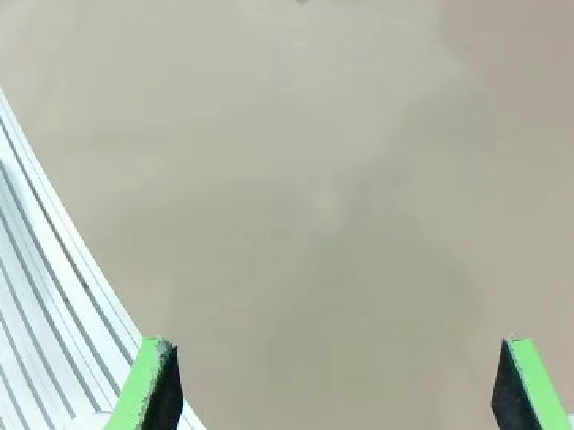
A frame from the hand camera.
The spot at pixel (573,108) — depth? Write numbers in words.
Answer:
Forty-seven centimetres
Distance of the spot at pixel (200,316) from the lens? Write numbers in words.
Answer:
Forty-four centimetres
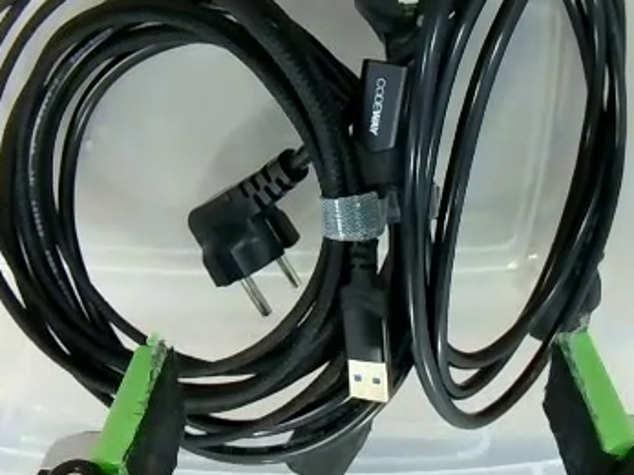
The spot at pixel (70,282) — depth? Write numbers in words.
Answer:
Twenty-four centimetres
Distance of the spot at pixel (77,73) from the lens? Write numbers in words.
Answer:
Twenty-one centimetres
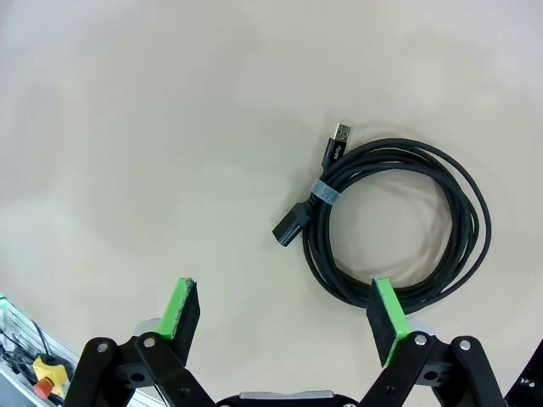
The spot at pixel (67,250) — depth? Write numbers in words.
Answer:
Twenty-eight centimetres
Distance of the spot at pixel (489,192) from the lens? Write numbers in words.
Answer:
Twenty-one centimetres
